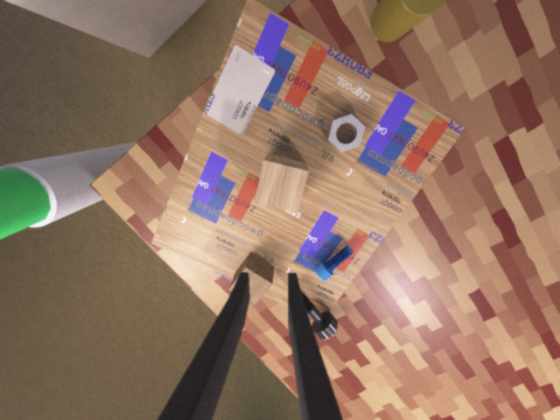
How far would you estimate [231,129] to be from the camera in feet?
1.104

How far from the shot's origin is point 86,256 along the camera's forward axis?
3.992 ft

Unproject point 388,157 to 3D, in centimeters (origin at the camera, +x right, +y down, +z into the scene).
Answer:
(13.8, -6.7, 33.9)

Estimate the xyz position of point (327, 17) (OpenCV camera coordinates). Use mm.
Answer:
(53, -213, 292)

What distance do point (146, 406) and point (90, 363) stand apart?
41.1 centimetres

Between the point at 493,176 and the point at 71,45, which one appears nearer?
the point at 493,176

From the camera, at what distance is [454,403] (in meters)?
0.481

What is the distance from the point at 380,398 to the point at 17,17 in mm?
1532

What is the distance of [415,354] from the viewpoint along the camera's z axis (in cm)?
44.7

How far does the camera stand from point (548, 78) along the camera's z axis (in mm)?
302

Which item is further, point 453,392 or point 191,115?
point 453,392

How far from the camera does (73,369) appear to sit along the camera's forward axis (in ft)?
4.820

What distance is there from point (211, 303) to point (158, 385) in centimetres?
145.3

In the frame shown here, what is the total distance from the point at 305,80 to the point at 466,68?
18.3cm

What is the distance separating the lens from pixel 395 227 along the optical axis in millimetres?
371

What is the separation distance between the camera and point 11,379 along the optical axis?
4.983ft

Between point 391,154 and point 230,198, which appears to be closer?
point 391,154

